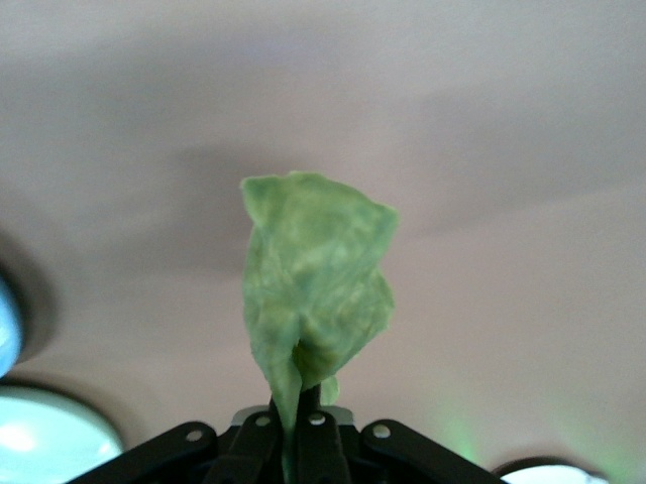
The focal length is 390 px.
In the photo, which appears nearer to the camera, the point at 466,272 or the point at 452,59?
the point at 452,59

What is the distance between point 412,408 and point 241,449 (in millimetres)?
366

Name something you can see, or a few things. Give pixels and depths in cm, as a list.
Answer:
- lettuce (314, 283): 11.9 cm

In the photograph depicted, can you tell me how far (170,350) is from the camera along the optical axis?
36.1 cm

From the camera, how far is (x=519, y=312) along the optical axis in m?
0.350

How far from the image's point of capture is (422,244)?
306 mm

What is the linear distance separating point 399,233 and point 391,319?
0.296 ft

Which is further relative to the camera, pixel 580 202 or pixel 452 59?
pixel 580 202

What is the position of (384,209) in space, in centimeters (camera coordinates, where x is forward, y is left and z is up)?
(13.0, -2.0, 1.1)

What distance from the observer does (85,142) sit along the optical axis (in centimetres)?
25.3

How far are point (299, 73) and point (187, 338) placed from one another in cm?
24.9

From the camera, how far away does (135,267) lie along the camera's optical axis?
30.9cm

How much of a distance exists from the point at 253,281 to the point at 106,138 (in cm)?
19.3

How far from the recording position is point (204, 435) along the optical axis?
0.108m

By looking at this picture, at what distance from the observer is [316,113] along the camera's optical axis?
0.248 m

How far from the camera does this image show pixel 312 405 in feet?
0.421

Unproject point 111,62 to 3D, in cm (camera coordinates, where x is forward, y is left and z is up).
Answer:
(22.7, 12.6, 10.7)

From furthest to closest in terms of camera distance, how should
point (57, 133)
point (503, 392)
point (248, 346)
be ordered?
point (503, 392), point (248, 346), point (57, 133)
